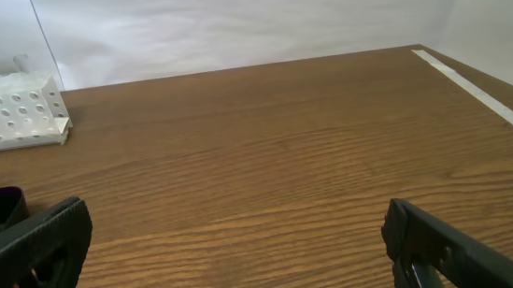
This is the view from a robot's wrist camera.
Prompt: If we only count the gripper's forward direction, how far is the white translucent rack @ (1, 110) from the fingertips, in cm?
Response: 26.0 centimetres.

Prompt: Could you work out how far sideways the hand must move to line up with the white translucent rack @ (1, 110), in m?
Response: Left: 0.336 metres.

